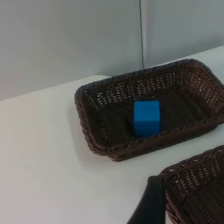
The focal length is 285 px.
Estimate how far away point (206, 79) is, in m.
0.616
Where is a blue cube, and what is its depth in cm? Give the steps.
Pixel: (146, 118)
Edges: (133, 119), (160, 119)
Size in pixels = 160 − 133 = 27 px
Physical size ≈ 5.1 cm
Depth = focal length × physical size ÷ size in pixels = 285 × 5.1 ÷ 27 = 53.8 cm
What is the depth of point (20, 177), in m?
0.527
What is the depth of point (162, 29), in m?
0.725
